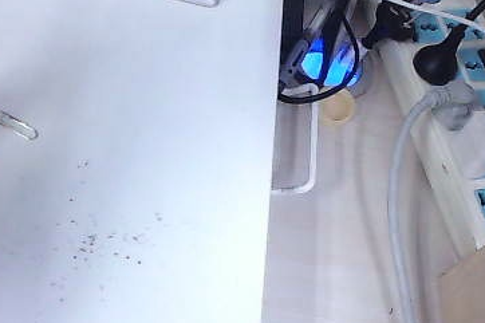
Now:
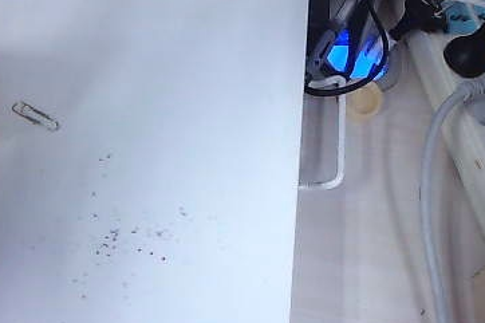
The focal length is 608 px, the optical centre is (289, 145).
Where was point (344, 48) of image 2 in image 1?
[319, 56]
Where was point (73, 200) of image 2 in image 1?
[51, 206]
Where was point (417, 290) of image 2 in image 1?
[386, 290]
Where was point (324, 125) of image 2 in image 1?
[298, 131]
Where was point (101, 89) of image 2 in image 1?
[79, 98]
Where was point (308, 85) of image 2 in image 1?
[282, 92]
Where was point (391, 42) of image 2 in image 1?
[363, 50]
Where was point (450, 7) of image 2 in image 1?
[419, 17]
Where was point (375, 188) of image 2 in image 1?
[347, 192]
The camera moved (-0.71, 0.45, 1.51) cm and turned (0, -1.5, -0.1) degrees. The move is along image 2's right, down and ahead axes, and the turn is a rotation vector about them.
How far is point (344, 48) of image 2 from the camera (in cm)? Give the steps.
In image 1: (319, 56)
Lens distortion: small
With the camera's turn undone = (319, 56) rotated by (0, 1.5, 0.1) degrees = (335, 56)
Parallax in x = 335 − 344 = -9 px, too small to triangulate
Depth by eye ≈ 46.7 cm
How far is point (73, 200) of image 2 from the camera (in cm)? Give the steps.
In image 1: (51, 206)
Lens distortion: small
With the camera's turn undone = (51, 206) rotated by (0, 1.5, 0.1) degrees = (69, 205)
Parallax in y = 205 − 200 = 5 px, too small to triangulate
Depth by eye ≈ 32.5 cm
